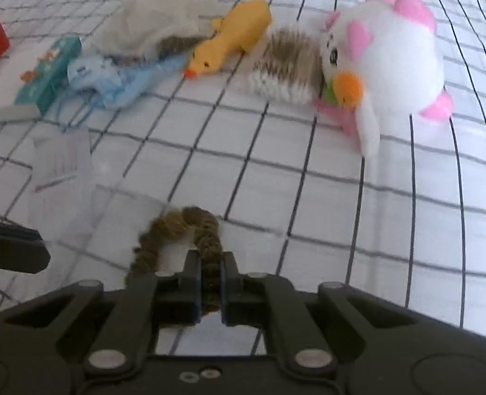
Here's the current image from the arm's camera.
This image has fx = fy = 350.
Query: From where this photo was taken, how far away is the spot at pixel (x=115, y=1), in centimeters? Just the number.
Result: 39.4
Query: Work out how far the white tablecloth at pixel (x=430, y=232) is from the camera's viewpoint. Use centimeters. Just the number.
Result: 19.5
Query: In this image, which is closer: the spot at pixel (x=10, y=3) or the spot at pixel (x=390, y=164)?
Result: spot at pixel (x=390, y=164)
